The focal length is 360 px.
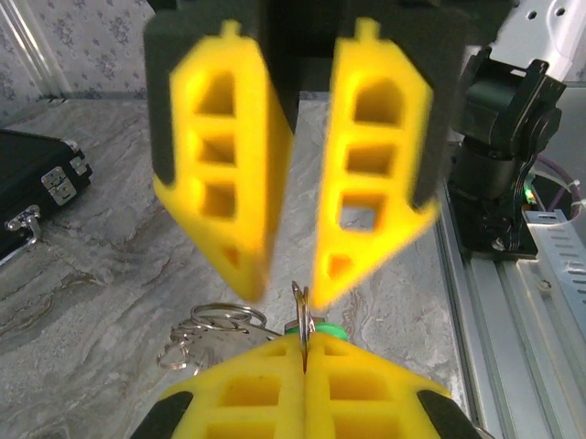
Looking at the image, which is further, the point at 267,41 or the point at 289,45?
the point at 289,45

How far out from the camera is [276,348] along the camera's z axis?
3.21 inches

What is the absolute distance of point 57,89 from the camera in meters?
0.756

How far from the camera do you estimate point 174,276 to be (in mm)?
353

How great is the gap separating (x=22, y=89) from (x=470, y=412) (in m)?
0.888

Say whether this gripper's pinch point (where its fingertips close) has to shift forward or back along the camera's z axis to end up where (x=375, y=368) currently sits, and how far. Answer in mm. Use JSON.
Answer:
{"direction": "back", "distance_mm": 21}

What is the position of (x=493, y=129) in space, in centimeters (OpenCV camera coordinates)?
(17.2, -8.0, 31.4)

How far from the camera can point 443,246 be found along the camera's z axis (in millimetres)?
364

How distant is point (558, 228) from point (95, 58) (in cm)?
82.4

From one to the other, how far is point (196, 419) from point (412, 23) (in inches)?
3.18

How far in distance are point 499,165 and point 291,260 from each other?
0.732ft

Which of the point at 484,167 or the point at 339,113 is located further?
the point at 484,167

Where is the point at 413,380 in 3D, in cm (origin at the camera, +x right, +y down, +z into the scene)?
(2.2, 3.0, 6.7)

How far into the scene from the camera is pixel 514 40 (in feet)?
0.949

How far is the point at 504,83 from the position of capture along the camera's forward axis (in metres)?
0.297

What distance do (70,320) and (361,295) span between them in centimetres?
26.4

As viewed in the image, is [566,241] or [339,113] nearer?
[339,113]

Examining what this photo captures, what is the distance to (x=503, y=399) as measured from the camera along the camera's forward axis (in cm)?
25.4

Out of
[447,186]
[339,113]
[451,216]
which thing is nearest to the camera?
[339,113]

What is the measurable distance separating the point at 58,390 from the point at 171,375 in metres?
0.088

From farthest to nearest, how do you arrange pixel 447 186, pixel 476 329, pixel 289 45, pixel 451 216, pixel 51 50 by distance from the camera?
pixel 51 50 → pixel 447 186 → pixel 451 216 → pixel 476 329 → pixel 289 45

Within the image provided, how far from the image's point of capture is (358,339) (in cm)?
29.4

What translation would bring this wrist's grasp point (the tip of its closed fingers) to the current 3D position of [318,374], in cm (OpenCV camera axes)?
(0.3, -0.5, -2.3)

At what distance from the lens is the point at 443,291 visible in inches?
12.71

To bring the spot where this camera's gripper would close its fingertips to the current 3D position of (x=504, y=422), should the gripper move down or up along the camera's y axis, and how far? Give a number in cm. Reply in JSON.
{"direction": "down", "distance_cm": 10.4}

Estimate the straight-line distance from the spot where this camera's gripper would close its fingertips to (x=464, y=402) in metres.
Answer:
0.221

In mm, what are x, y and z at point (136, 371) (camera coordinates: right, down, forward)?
(-128, 121, 284)
